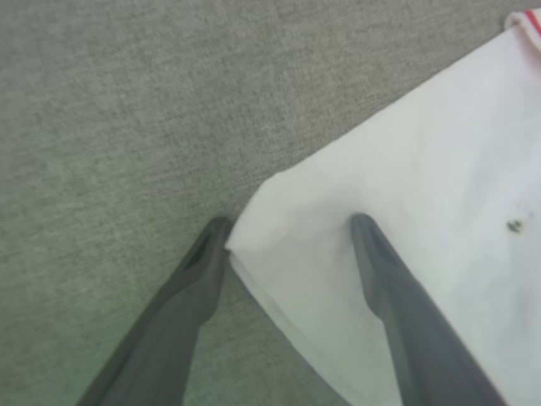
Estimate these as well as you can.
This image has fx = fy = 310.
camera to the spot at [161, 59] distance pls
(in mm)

98 millimetres

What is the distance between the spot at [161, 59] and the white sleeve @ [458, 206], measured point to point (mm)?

108 millimetres

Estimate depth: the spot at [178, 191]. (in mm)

98 millimetres

